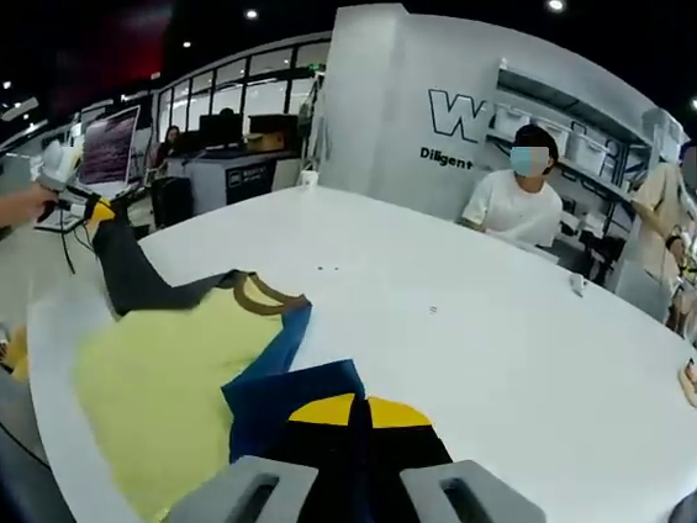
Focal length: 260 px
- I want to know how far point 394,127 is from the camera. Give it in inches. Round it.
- approximately 94 inches
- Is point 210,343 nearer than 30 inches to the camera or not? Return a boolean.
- true
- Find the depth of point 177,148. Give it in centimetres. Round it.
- approximately 226 centimetres
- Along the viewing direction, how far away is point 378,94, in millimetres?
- approximately 2145 millimetres
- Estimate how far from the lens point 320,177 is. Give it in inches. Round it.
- approximately 105 inches
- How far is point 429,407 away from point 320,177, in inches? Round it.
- approximately 105 inches
